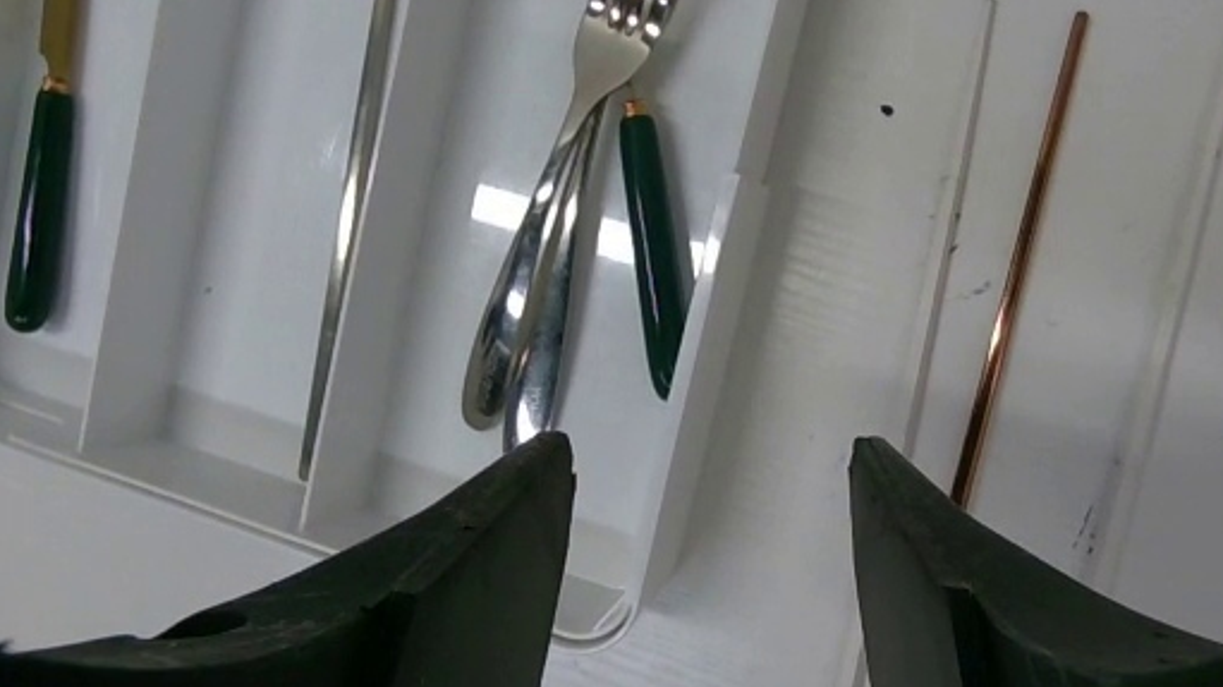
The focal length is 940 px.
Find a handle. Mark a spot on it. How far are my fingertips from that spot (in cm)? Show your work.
Where the fingertips would meet: at (706, 456), depth ≈ 14.9 cm
Handle: at (44, 185), depth ≈ 31.1 cm
Ahead = object depth - fingertip depth = 31.1 - 14.9 = 16.2 cm
Right of the fingertips ≈ -22.8 cm
Down from the fingertips ≈ -6.9 cm
Distance = √(ahead² + right² + down²) = √(16.2² + (-22.8)² + (-6.9)²) = 28.8 cm
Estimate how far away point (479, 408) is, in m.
0.29
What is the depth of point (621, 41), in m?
0.27
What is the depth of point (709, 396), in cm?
26.6
